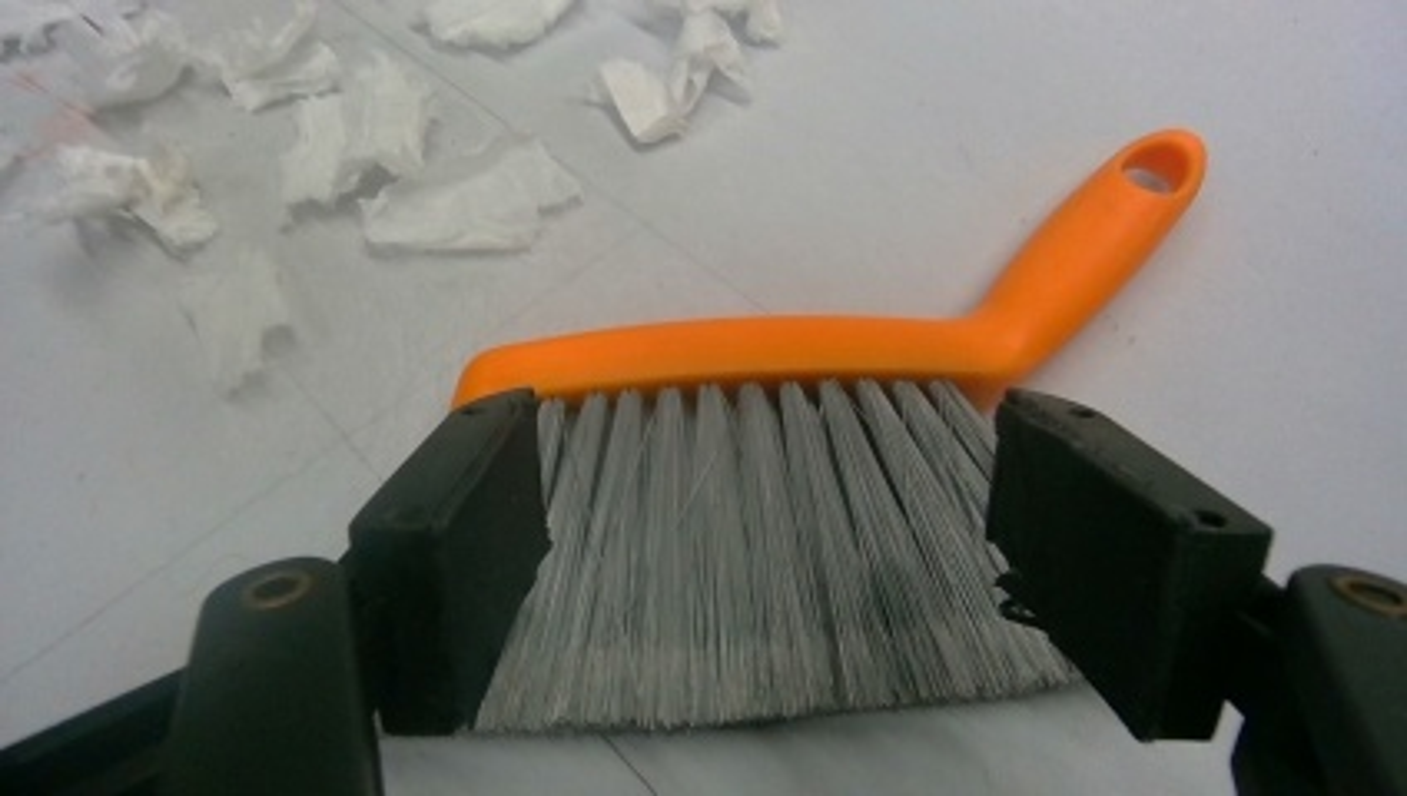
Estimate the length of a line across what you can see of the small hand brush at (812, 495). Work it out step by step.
Real size ≈ 7.7 cm
Opposite edges: (755, 321), (881, 705)
Apparent size = √((881 - 755)² + (705 - 321)²) = 404 px
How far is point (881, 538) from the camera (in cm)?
11.8
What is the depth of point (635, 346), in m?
0.15
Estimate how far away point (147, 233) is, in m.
0.19
